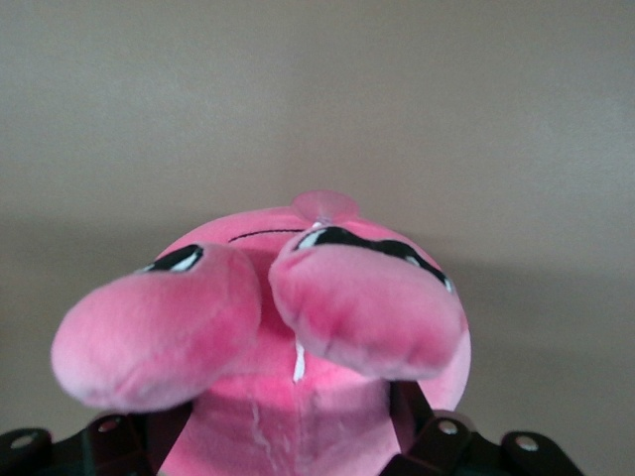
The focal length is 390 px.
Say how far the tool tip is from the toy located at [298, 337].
About 0.058 metres.

